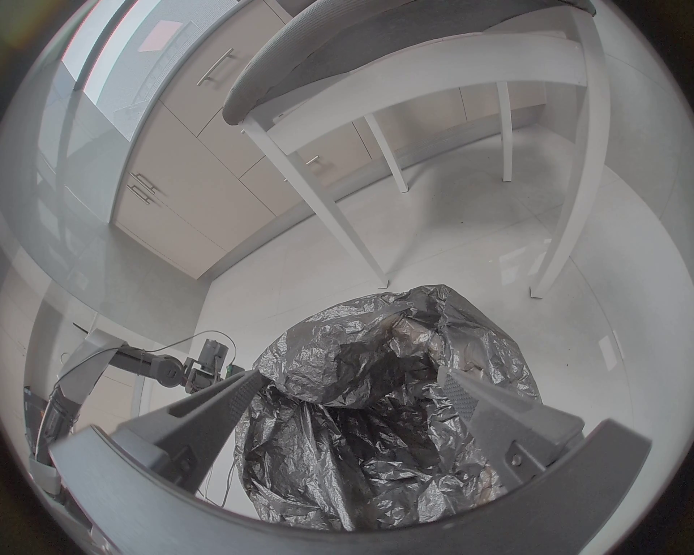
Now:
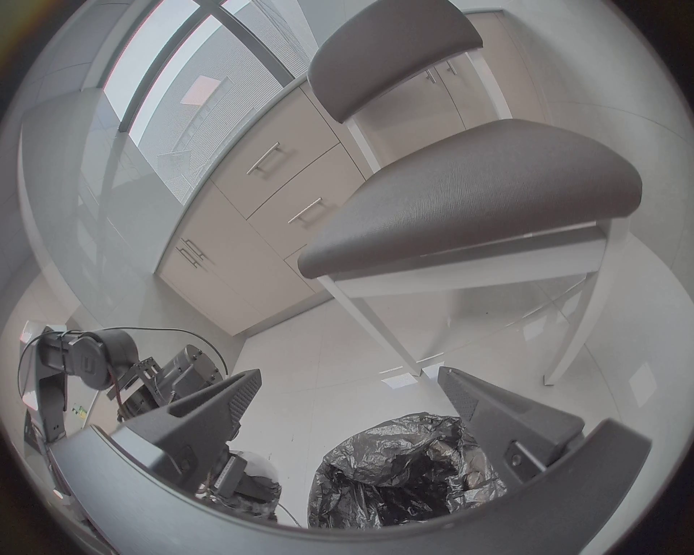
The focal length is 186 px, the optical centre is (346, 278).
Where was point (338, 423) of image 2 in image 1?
hidden
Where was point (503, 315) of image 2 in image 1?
[480, 224]
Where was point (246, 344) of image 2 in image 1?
[211, 287]
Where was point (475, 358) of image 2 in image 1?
[450, 267]
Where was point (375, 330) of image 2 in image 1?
[324, 208]
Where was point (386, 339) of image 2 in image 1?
[340, 224]
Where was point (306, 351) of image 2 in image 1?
[269, 279]
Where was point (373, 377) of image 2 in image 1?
[336, 294]
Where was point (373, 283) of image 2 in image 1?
[308, 117]
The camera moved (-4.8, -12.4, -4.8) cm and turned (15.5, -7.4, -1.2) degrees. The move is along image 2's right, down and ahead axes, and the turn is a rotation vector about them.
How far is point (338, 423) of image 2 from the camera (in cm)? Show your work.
In image 1: hidden, so can't triangulate
Depth ≈ 47.5 cm
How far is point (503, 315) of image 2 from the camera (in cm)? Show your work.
In image 1: (480, 224)
Lens distortion: too large to triangulate
Depth ≈ 41.3 cm
